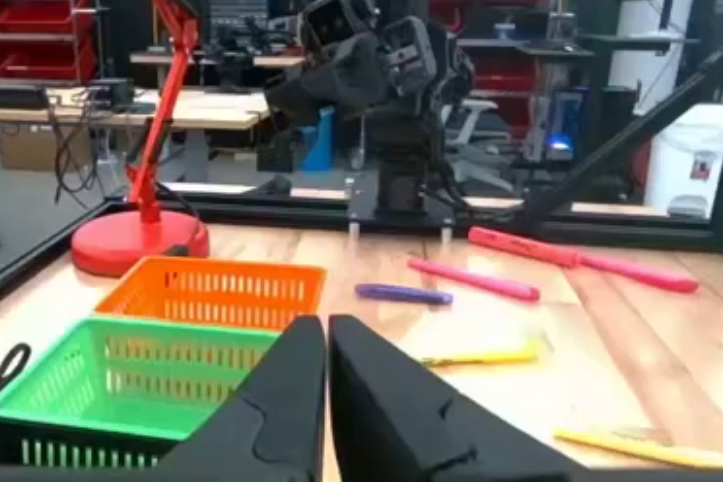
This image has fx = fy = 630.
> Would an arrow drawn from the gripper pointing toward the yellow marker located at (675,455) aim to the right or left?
Right
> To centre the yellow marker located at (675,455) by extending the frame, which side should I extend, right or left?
Right
